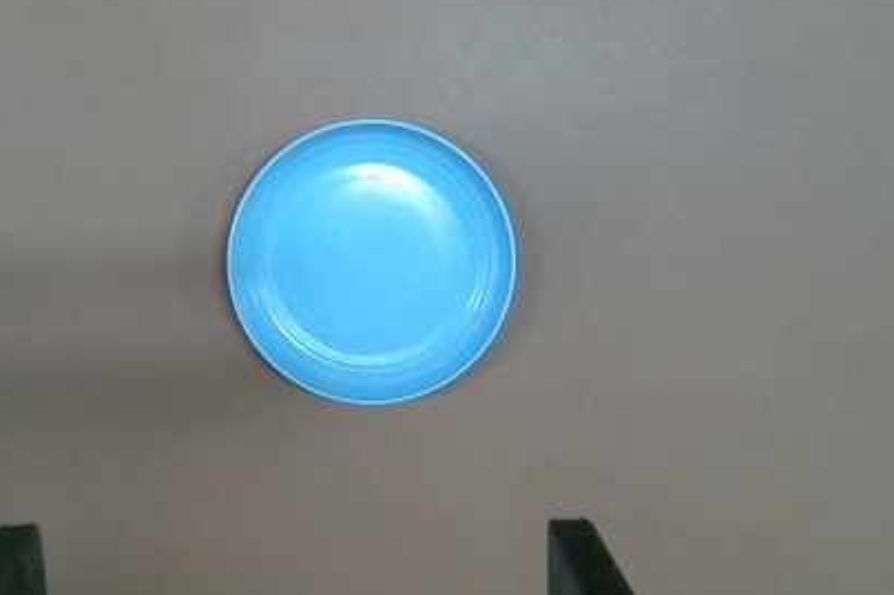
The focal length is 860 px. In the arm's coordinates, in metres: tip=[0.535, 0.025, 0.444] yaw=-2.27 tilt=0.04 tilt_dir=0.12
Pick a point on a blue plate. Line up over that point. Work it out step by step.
Blue plate: at (372, 251)
Spot straight below the gripper: (350, 250)
Offset right in the image ≈ 0.016 m
Offset up in the image ≈ -0.001 m
Image right, in the arm's axes = (cos(yaw), sin(yaw)) = (cos(-2.27), sin(-2.27)) = (-0.644, -0.765)
Image up, in the arm's axes = (-sin(yaw), cos(yaw)) = (0.765, -0.644)
Move = offset right · image right + offset up · image up = 0.016 · (-0.644, -0.765) + (-0.001) · (0.765, -0.644) = (-0.011, -0.012) m
New position = tip + move = (0.535, 0.025) + (-0.011, -0.012) = (0.524, 0.013) m
Length of the move = √((-0.011)² + (-0.012)²) = 0.016 m
Lined up before the move (within 0.02 m)? 0.016 < 0.02, so yes
